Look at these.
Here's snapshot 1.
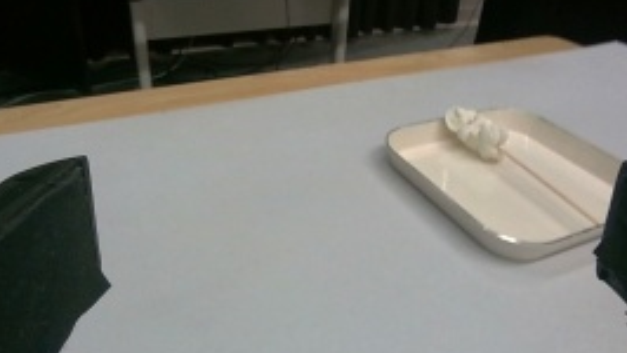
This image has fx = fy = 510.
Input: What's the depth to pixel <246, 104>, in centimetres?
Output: About 46.6 cm.
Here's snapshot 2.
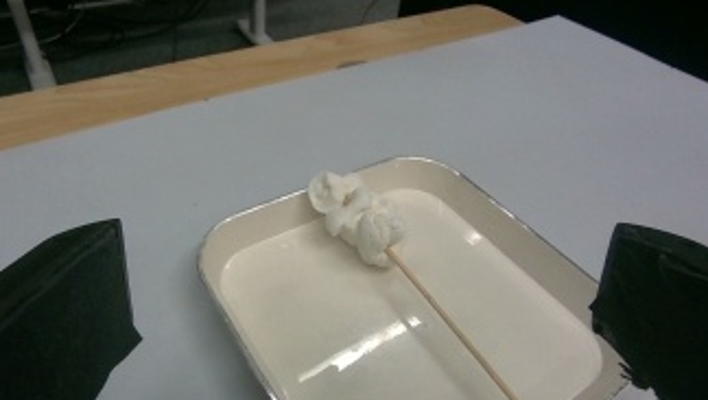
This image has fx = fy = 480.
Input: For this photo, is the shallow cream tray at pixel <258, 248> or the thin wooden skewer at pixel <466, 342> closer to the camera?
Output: The thin wooden skewer.
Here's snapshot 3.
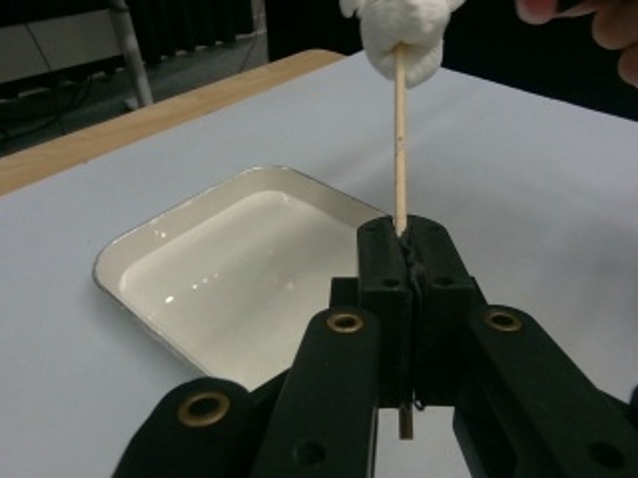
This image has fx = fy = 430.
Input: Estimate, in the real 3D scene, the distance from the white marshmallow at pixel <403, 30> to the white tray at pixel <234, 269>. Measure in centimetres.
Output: About 17.4 cm.
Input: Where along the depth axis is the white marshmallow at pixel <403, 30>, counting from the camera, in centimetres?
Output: About 14.3 cm.
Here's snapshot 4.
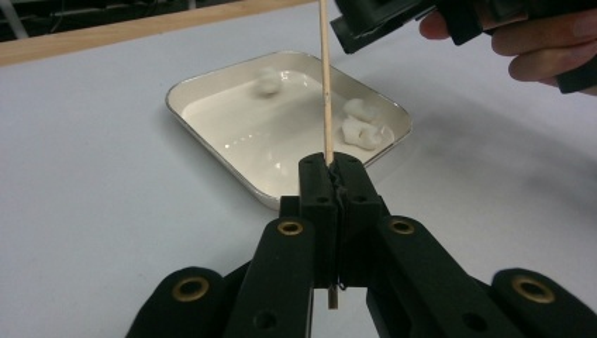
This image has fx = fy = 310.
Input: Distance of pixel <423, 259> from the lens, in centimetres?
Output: About 6.1 cm.
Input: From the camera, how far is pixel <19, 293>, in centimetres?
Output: About 14.0 cm.
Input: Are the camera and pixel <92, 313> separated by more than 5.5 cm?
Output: Yes.
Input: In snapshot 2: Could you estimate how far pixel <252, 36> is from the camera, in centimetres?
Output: About 172.6 cm.
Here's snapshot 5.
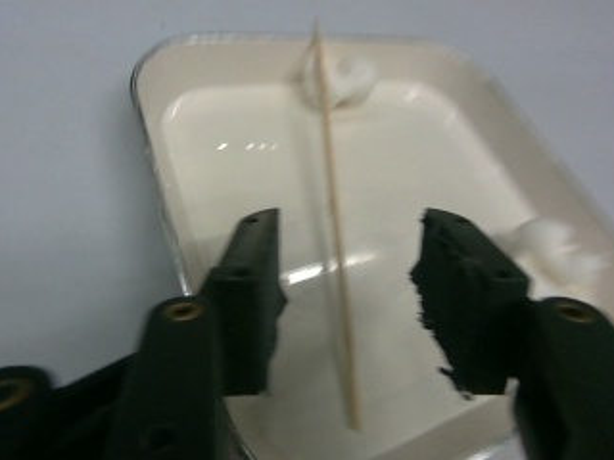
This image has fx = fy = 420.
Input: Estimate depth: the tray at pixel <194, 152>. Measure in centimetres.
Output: About 14.2 cm.
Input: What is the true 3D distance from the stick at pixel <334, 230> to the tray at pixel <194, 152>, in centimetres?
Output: About 5.5 cm.
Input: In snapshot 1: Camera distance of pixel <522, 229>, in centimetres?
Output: About 33.3 cm.
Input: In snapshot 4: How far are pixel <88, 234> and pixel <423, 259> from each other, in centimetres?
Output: About 17.3 cm.
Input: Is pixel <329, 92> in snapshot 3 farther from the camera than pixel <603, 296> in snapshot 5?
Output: Yes.
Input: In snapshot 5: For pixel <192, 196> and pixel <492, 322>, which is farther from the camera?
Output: Pixel <192, 196>.
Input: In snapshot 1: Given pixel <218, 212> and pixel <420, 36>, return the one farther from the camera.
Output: Pixel <420, 36>.
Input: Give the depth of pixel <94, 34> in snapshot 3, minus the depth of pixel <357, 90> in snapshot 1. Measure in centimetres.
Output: 107.6 cm.
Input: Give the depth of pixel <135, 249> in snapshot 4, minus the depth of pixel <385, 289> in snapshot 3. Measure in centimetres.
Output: 8.3 cm.
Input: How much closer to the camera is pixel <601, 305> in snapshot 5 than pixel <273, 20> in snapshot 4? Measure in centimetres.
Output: 24.9 cm.
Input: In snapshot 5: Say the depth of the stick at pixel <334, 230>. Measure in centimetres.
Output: About 13.9 cm.
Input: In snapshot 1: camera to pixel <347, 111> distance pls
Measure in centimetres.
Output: About 46.4 cm.
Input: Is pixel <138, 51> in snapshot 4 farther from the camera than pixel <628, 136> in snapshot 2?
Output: No.
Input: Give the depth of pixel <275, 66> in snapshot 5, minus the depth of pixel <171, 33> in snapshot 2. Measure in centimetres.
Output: -155.8 cm.
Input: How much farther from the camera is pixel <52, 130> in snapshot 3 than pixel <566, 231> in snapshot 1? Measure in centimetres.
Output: 134.5 cm.
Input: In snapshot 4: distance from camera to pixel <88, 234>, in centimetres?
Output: About 16.4 cm.
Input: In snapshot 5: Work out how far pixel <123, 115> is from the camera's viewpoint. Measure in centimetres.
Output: About 14.4 cm.
